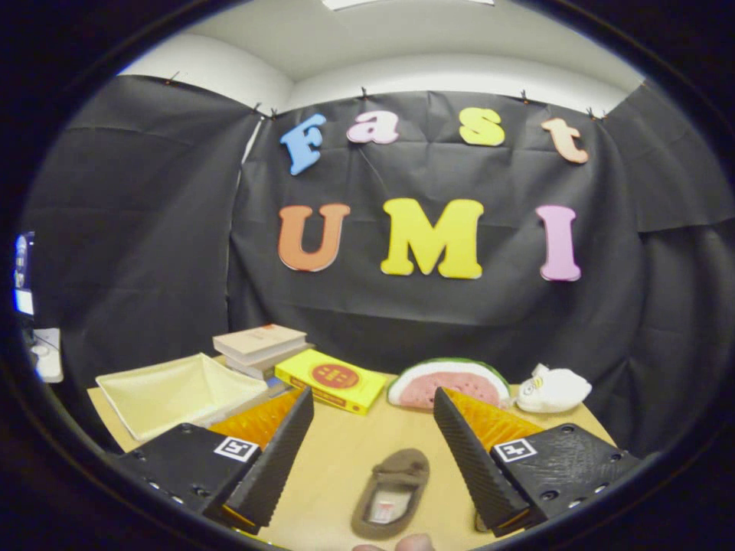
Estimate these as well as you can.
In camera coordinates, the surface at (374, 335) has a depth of 87 cm.
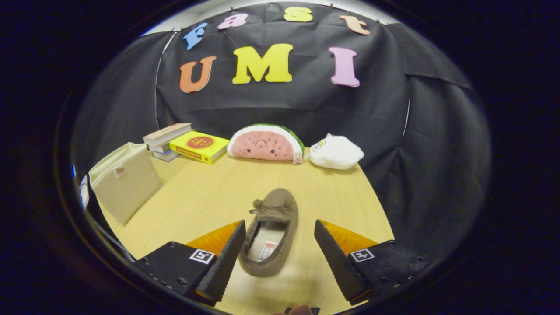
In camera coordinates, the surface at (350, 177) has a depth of 43 cm.
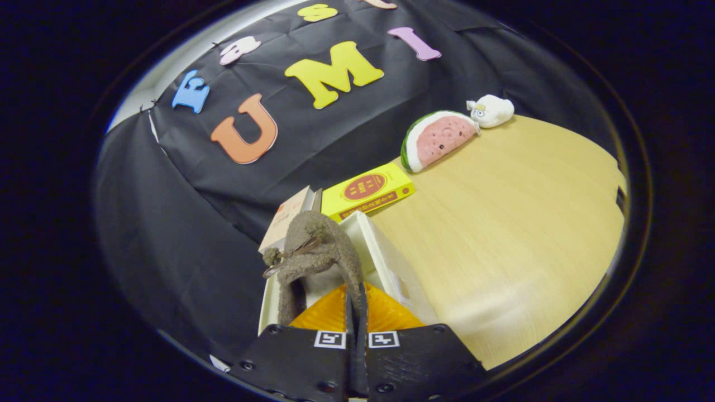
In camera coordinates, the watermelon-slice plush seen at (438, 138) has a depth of 47 cm.
